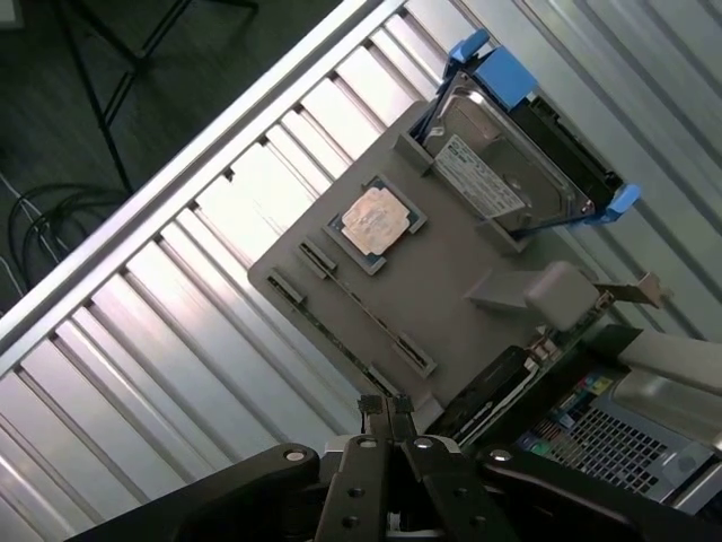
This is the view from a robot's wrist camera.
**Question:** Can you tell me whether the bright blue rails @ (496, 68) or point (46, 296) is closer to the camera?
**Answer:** The bright blue rails @ (496, 68) sits closer.

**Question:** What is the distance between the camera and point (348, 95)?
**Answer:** Estimated at 372 mm.

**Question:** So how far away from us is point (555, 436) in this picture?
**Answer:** Roughly 327 mm from the viewpoint.

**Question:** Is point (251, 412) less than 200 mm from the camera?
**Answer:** No.

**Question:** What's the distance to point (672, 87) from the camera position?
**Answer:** About 381 mm.

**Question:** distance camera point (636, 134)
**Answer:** Approximately 380 mm.

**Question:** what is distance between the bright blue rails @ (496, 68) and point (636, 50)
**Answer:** Just about 258 mm.

